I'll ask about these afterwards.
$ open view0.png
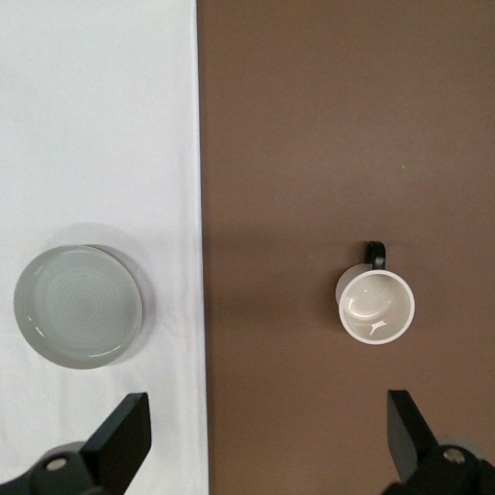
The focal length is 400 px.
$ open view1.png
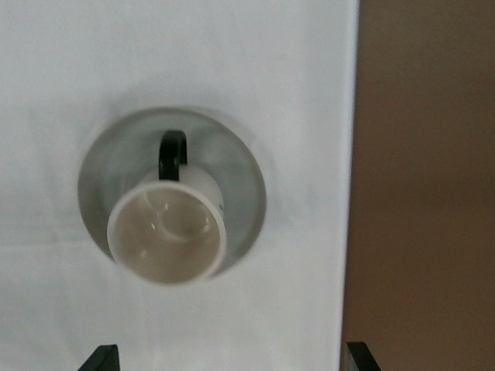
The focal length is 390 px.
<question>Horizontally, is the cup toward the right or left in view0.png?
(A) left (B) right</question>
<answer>B</answer>
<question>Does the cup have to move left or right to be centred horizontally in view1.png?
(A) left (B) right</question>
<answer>B</answer>
